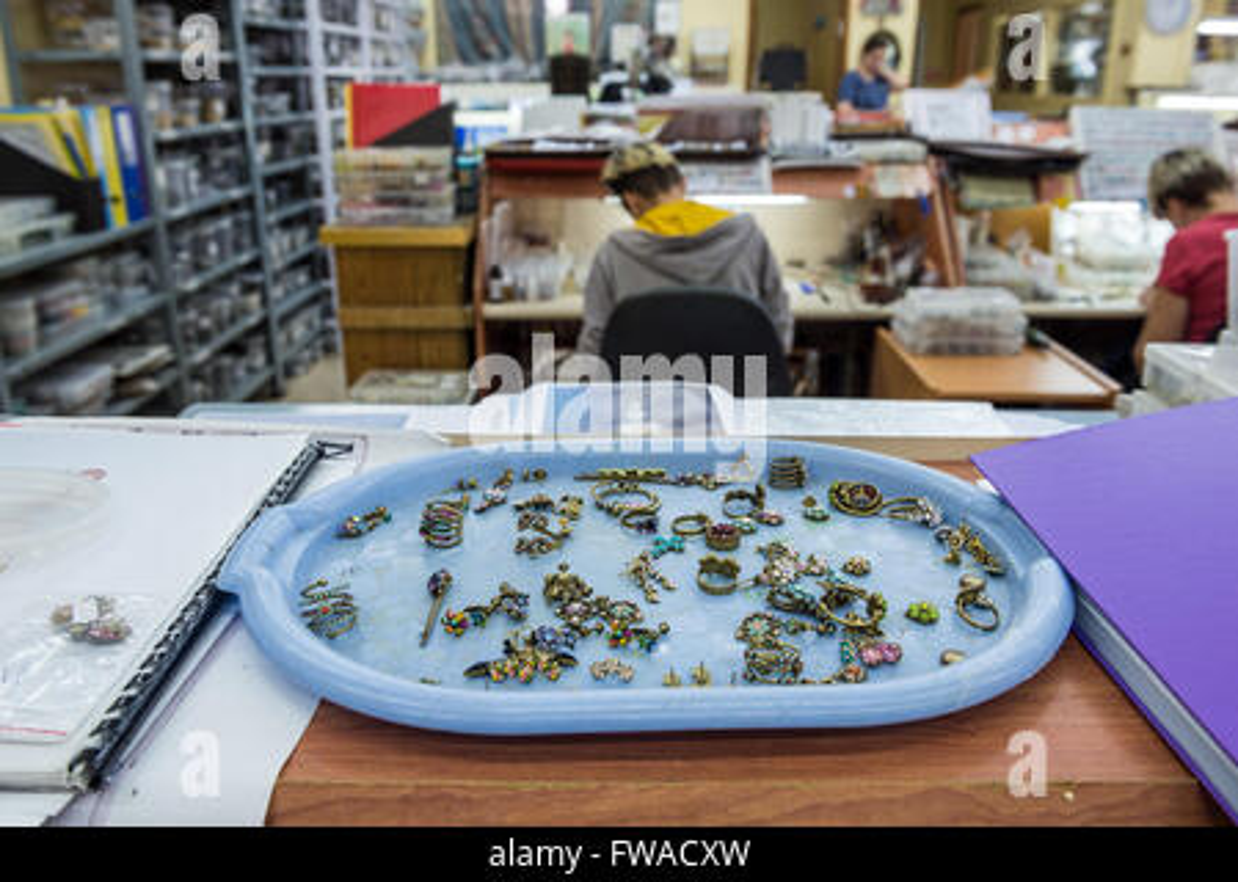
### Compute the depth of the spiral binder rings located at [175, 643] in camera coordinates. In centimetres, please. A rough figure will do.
approximately 60 cm

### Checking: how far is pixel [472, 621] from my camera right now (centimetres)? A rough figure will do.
approximately 65 cm

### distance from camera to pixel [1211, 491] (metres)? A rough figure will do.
approximately 0.65 m

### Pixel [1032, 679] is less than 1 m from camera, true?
yes

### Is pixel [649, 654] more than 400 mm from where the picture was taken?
yes

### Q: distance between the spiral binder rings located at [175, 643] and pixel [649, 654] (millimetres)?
approximately 212 mm

